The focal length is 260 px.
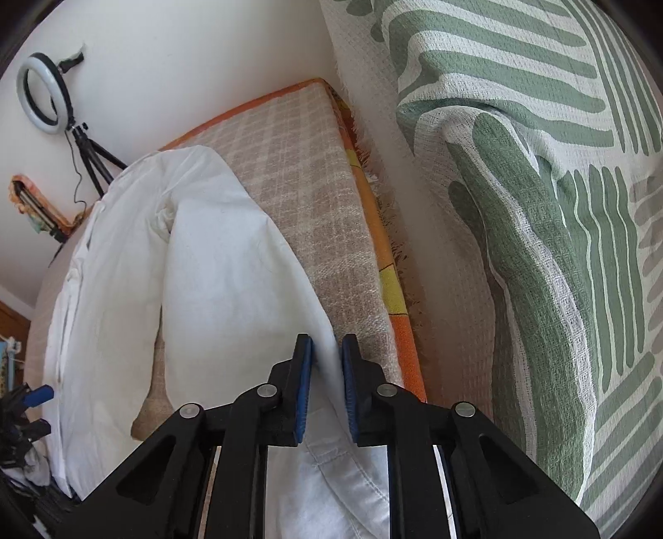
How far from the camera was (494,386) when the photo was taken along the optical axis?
116 millimetres

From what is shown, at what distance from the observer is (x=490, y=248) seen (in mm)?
120

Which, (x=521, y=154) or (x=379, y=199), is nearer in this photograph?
(x=521, y=154)

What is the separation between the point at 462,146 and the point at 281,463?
20.4 centimetres

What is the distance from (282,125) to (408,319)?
0.270 m

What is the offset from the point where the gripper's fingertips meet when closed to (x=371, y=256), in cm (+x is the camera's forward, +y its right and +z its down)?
(1.4, 2.4, -4.7)

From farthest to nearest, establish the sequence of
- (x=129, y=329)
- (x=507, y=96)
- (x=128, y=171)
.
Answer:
(x=128, y=171) > (x=129, y=329) > (x=507, y=96)

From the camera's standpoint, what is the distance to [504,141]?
0.375 feet

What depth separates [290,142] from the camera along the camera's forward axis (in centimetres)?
24.5

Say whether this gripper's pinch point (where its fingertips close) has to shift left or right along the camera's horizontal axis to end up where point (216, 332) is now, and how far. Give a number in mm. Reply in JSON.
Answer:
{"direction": "left", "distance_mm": 67}

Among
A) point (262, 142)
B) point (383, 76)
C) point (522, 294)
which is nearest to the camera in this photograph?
point (522, 294)

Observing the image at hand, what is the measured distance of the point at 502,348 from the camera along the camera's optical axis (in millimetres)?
117

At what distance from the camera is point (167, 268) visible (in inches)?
5.89

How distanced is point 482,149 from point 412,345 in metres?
0.122

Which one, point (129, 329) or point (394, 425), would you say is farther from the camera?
point (129, 329)

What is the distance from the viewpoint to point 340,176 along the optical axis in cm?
18.4

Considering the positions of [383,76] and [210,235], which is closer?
[210,235]

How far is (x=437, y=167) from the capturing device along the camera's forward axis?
167 millimetres

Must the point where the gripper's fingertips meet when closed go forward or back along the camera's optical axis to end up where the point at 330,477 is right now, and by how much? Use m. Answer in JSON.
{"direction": "back", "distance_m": 0.036}

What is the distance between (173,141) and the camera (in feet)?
1.412

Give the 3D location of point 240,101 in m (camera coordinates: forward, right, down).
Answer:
(0.399, -0.172, -0.343)

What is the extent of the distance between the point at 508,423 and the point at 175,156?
47.5cm

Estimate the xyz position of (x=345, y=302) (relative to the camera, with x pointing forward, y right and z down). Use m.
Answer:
(0.135, 0.010, 0.015)

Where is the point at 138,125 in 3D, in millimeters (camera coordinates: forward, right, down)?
(370, -412, -326)

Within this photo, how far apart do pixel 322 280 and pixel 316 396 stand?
65 millimetres

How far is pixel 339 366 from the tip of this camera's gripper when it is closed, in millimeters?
20

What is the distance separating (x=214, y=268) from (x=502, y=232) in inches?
6.76
